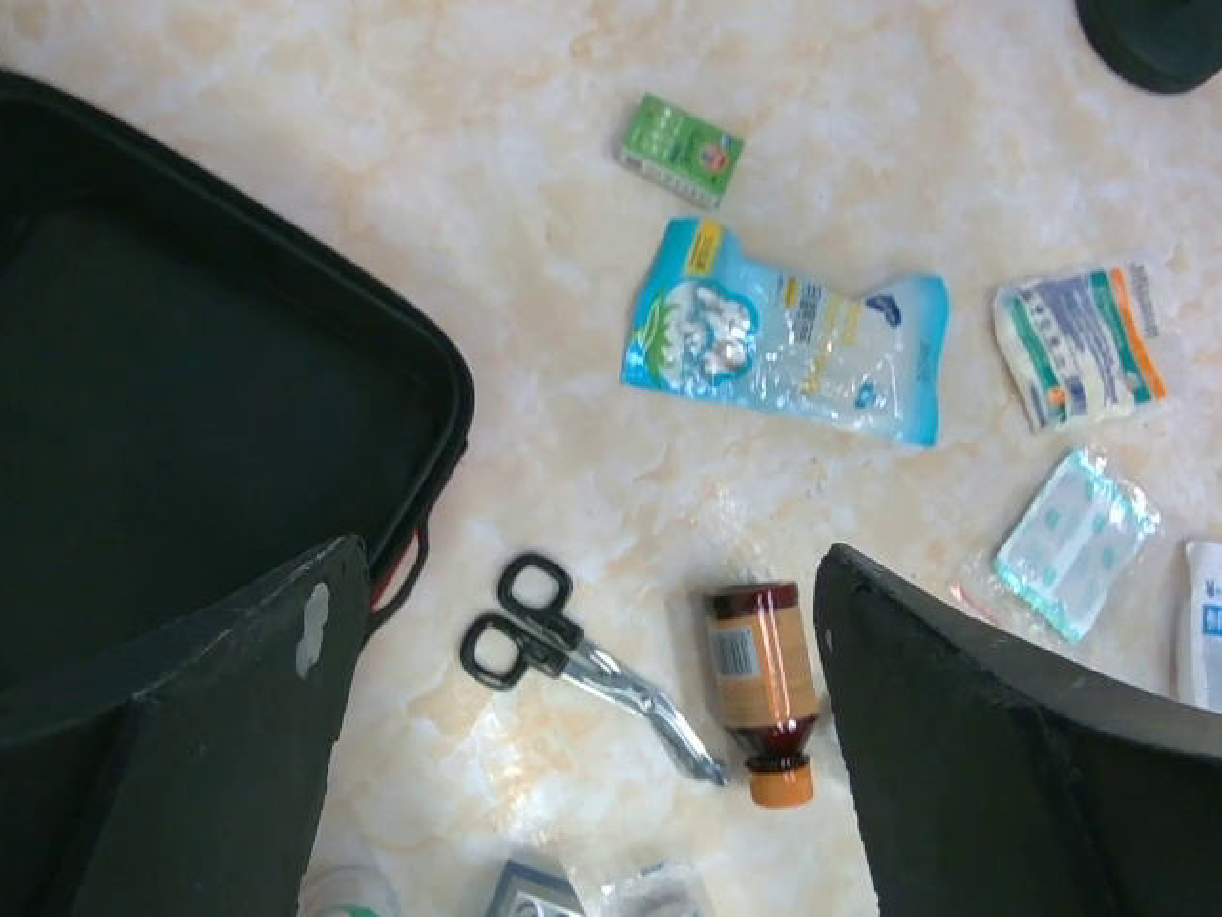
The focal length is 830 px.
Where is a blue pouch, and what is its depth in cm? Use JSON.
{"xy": [781, 335], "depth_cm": 41.2}
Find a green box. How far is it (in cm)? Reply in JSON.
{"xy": [676, 149], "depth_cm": 42.0}
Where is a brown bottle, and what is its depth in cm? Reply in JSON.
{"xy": [762, 688], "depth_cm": 36.5}
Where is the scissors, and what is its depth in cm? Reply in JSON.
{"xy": [571, 660], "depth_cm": 39.0}
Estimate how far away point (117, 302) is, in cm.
36.9
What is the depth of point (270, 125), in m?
0.399
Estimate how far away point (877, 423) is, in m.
0.433
